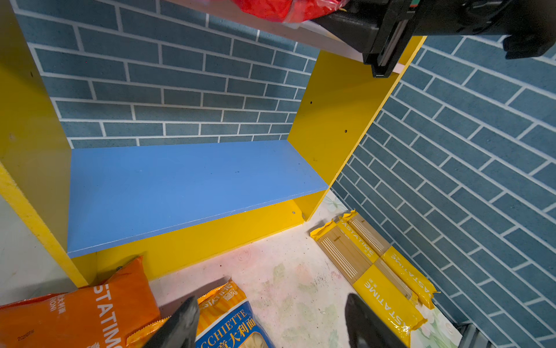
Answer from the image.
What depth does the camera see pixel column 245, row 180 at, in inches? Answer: Approx. 16.5 inches
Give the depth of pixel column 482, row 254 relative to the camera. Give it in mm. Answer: Approx. 489 millimeters
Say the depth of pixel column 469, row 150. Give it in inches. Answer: Approx. 18.8 inches
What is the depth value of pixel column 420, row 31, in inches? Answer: Approx. 5.9 inches
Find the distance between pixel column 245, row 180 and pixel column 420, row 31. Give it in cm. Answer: Approx. 33.4 centimeters
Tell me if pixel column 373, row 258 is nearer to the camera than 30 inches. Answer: Yes
